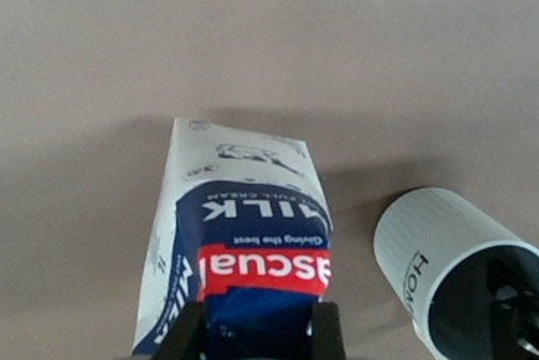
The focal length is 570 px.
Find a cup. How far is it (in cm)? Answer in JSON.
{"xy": [436, 241], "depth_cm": 32.9}
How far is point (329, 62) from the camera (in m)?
0.363
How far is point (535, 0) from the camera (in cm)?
37.9
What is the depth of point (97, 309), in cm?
37.7
